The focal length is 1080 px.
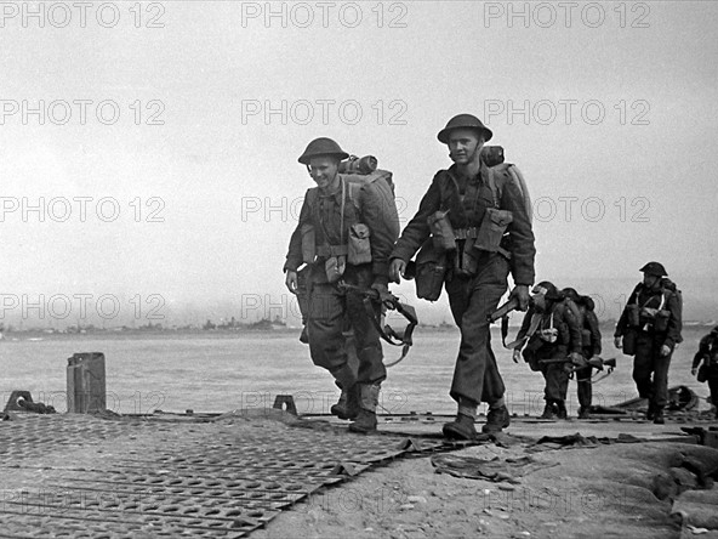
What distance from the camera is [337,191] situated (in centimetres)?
851

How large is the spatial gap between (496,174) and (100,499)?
3776 millimetres

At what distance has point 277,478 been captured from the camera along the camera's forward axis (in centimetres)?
580

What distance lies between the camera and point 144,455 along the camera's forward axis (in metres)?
6.57

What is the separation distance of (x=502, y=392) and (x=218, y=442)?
227 centimetres

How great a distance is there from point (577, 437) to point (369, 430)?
5.00 feet

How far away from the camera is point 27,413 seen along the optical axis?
8.87 m

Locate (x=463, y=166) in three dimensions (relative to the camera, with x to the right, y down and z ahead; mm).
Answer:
(767, -749, 7855)

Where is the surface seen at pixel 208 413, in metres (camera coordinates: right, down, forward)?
(-1.44, 1.37, 10.24)

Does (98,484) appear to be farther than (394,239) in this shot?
No

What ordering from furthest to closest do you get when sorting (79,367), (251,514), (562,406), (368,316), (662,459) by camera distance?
(562,406) > (79,367) > (368,316) > (662,459) > (251,514)

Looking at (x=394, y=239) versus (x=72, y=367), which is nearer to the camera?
(x=394, y=239)

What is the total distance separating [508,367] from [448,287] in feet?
103

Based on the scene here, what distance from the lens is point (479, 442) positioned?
7.35m

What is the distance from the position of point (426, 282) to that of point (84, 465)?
2888 millimetres

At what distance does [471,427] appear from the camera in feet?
24.7

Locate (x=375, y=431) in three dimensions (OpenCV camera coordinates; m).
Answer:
(0.12, 1.20, 7.95)

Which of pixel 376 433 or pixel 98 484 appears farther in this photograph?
pixel 376 433

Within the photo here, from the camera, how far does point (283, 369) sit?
31.2 m

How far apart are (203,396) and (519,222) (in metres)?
13.3

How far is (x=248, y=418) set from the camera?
8353mm

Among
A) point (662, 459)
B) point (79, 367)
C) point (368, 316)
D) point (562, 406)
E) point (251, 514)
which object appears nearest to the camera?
point (251, 514)

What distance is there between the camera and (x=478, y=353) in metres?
7.64
